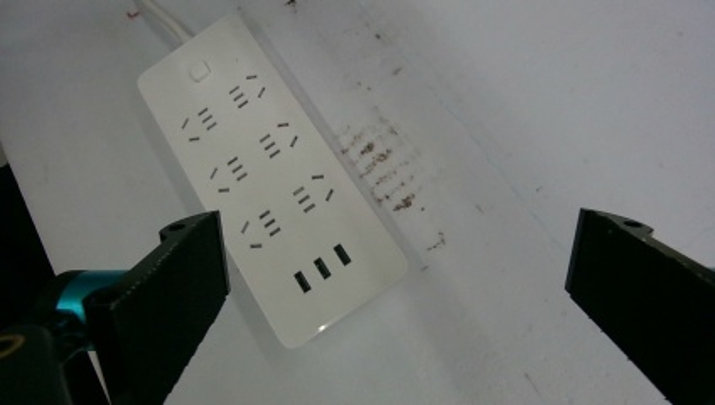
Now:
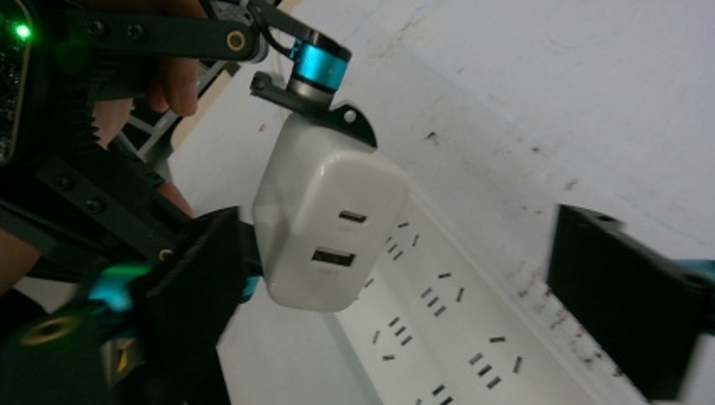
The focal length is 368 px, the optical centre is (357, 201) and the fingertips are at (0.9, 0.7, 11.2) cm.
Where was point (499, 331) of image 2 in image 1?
[320, 171]
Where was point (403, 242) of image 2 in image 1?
[250, 92]
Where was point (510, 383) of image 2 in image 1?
[321, 208]
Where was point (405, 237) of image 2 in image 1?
[252, 88]
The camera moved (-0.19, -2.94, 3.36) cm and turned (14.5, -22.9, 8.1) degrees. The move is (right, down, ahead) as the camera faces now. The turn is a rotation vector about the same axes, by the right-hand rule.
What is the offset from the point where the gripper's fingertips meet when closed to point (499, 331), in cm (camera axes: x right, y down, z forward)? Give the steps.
Match in image 1: (320, 171)
Lens distortion: small
With the camera's turn undone = (320, 171) rotated by (-14.5, 22.9, -8.1) degrees = (474, 261)
Shift in y = 261 - 331 = -70 px
Pixels from centre = 261 - 201 = 60 px
Depth = (focal length * move down - pixels from centre * move ahead) / shift = (368 * (-2.94) - 60 * 3.36) / (-70) = (-1081.92 - 201.6) / (-70) = -1283.52 / (-70) = 18.3 cm
Right of the camera = (x - centre x) * depth / focal length = (499 - 357) * 18.3 / 368 = 7.1 cm
Down from the camera = (y - centre y) * depth / focal length = (331 - 201) * 18.3 / 368 = 6.5 cm
From the fingertips = (right, down, depth) - fingertips = (7.1, 6.5, 18.3) - (0.9, 0.7, 11.2) = (6.2, 5.8, 7.1) cm
Would closing now pinch that exact spot? no
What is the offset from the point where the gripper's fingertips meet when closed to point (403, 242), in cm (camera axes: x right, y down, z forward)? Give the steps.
Match in image 1: (250, 92)
Lens distortion: small
With the camera's turn undone = (250, 92) rotated by (-14.5, 22.9, -8.1) degrees = (395, 196)
Shift in y = 196 - 242 = -46 px
Pixels from centre = 196 - 201 = -5 px
Depth = (focal length * move down - pixels from centre * move ahead) / shift = (368 * (-2.94) - (-5) * 3.36) / (-46) = (-1081.92 - (-16.8)) / (-46) = -1065.12 / (-46) = 23.2 cm
Right of the camera = (x - centre x) * depth / focal length = (403 - 357) * 23.2 / 368 = 2.9 cm
Down from the camera = (y - centre y) * depth / focal length = (242 - 201) * 23.2 / 368 = 2.6 cm
From the fingertips = (right, down, depth) - fingertips = (2.9, 2.6, 23.2) - (0.9, 0.7, 11.2) = (2.0, 1.9, 12.0) cm
Would closing now pinch that exact spot? no
